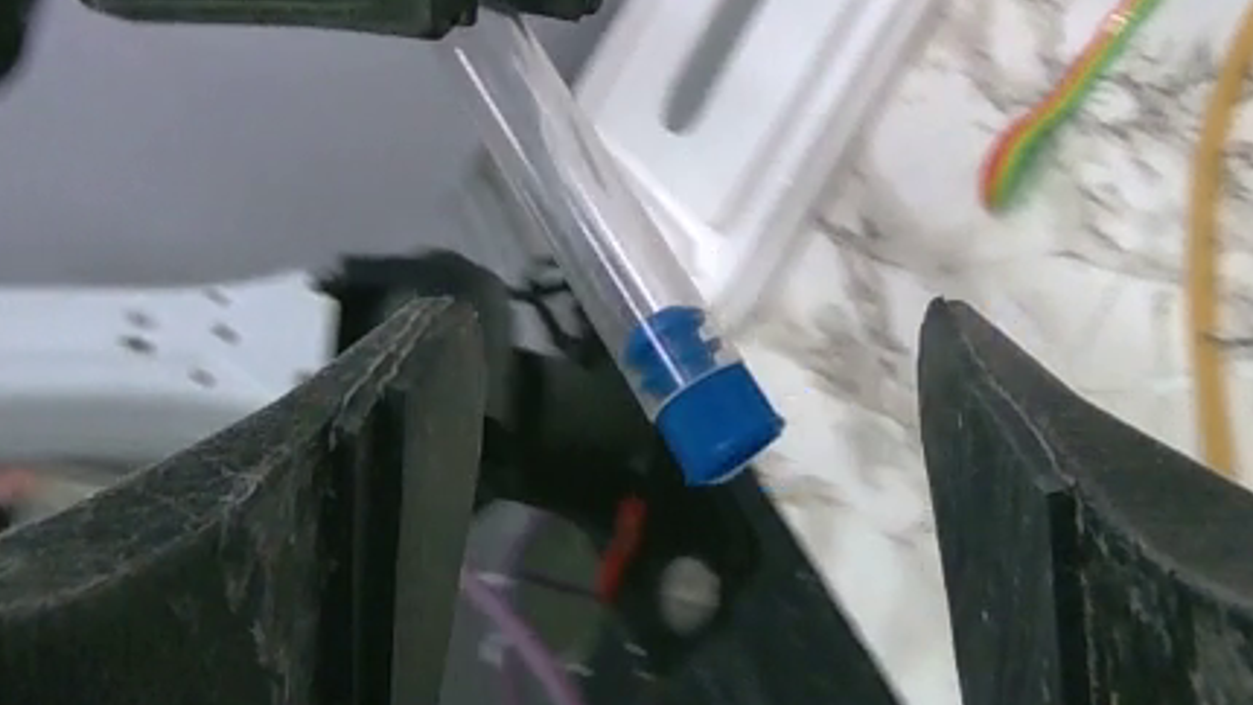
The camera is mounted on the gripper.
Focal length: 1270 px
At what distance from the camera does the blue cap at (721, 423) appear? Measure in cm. Depth: 13.8 cm.
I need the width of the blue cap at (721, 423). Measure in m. 0.012 m, roughly.
